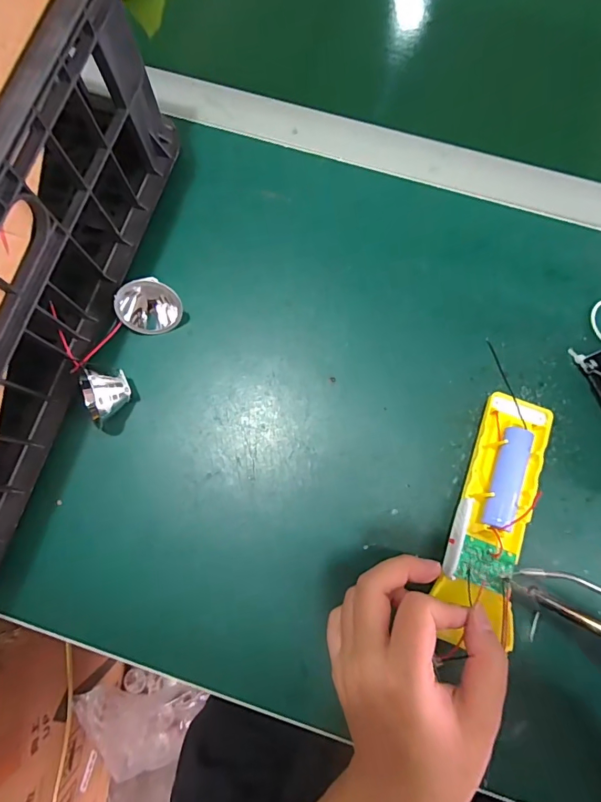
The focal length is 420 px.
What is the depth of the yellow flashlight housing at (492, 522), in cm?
26.9
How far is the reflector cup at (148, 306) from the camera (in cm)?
30.5
